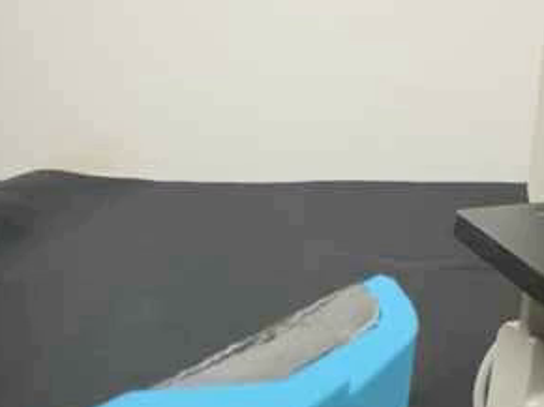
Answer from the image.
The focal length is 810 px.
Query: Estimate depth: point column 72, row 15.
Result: 96.6 cm
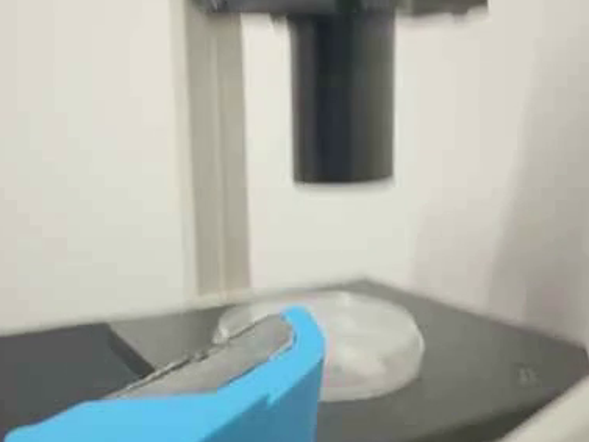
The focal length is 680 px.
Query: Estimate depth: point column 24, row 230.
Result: 88.0 cm
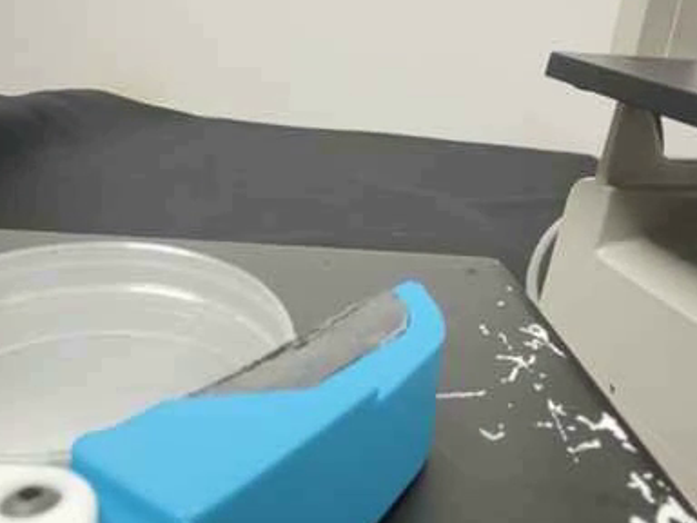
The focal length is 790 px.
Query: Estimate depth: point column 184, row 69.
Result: 93.7 cm
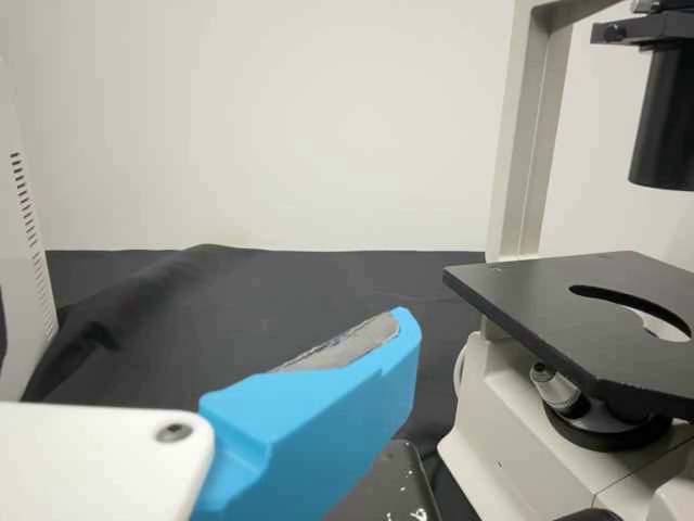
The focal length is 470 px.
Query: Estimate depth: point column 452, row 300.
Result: 80.3 cm
